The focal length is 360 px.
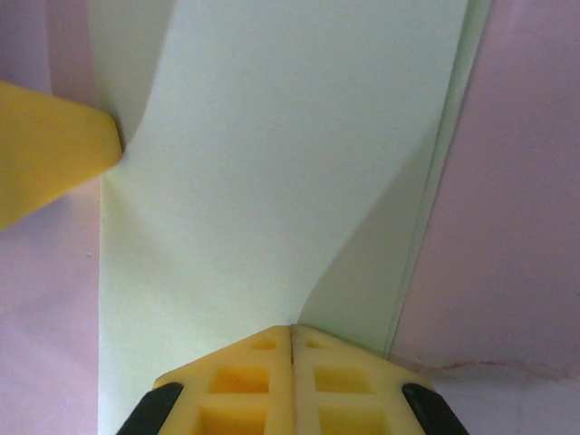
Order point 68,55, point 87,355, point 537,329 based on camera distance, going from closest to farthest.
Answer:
point 537,329
point 68,55
point 87,355

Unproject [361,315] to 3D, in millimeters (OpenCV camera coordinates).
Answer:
(17, 23, 82)

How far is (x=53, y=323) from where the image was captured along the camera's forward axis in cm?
15.2

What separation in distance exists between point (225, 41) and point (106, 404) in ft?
0.483

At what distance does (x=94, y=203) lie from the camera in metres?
0.119

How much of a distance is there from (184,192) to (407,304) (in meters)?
0.064

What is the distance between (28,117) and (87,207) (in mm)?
45

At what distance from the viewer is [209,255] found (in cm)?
10.0

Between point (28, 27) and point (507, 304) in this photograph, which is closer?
point (507, 304)

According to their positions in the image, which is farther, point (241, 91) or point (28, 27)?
point (28, 27)

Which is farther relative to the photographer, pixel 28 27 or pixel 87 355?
pixel 87 355

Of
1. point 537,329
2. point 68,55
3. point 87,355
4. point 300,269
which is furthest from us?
point 87,355

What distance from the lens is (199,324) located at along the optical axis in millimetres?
108

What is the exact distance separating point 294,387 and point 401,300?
0.030 m

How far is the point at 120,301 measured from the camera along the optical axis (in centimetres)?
12.5

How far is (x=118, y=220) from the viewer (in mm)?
115

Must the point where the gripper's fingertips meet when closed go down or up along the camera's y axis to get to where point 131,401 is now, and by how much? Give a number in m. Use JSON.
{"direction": "down", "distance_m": 0.037}

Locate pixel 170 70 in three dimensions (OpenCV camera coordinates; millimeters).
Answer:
(-30, -38, 91)

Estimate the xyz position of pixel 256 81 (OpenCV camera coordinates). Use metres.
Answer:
(-0.007, -0.031, 0.081)

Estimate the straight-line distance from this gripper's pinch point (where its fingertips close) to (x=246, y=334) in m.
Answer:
0.014

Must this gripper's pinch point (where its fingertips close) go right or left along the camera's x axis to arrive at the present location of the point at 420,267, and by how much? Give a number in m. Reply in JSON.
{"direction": "right", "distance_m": 0.026}

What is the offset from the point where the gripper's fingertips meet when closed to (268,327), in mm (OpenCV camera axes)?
(-7, -4, 2)

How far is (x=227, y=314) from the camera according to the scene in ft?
0.334

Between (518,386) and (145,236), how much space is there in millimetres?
103

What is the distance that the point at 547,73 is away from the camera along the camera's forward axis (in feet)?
0.186

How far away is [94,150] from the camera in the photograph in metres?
0.098

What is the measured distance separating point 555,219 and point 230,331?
0.082m
